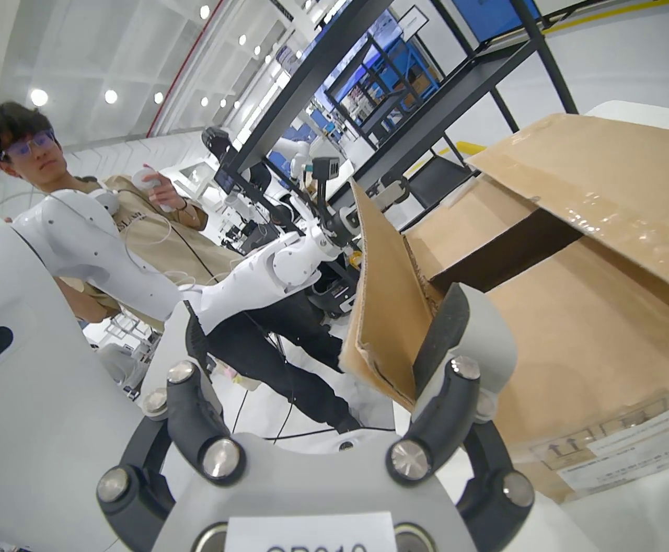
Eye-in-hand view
> How much deeper does the point at 200,239 sit in the image than the point at 543,346? Answer in centimetres. Just the number.
67.0
> Next: the point at 272,134 or the point at 468,93, which is closer to the camera?
point at 468,93
> The point at 204,259 farther than the point at 540,322 by? Answer in centimetres. Just the number.
63.2
> Find the depth of the point at 328,54. Answer in centimetres. Just the number.
60.2
